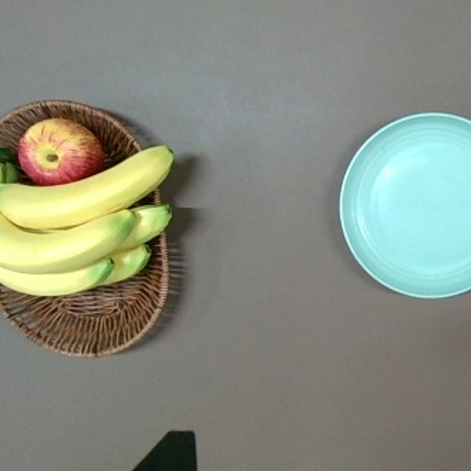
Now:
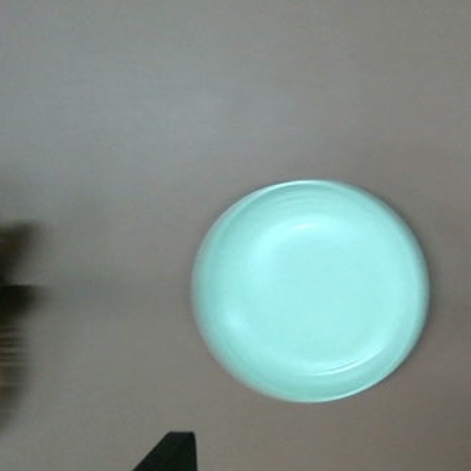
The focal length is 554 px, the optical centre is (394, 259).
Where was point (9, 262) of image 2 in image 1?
[176, 189]
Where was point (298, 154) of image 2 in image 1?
[419, 94]
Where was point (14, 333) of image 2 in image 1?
[179, 249]
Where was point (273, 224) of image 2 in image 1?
[399, 151]
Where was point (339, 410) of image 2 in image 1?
[449, 310]
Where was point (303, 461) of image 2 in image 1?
[418, 355]
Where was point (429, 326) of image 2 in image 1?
out of view
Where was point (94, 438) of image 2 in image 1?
[242, 338]
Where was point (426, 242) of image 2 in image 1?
out of view
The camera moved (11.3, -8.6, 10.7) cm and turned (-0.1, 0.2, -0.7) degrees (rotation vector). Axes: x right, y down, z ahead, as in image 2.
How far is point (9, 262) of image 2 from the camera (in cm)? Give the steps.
Same point in image 1: (176, 189)
Lens distortion: too large to triangulate
Estimated depth: about 50.1 cm
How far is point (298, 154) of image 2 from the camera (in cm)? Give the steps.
Same point in image 1: (419, 94)
Lens distortion: small
Without the rotation = (419, 94) rotated by (0.1, -0.2, 0.7) degrees = (419, 93)
Parallax in x = 419 - 298 = 121 px
Pixels from centre = 419 - 394 = 25 px
Depth = (focal length * move right - pixels from centre * move ahead) / parallax = (554 * 11.3 - 25 * 10.7) / 121 = (6260.2 - 267.5) / 121 = 5992.7 / 121 = 49.5 cm
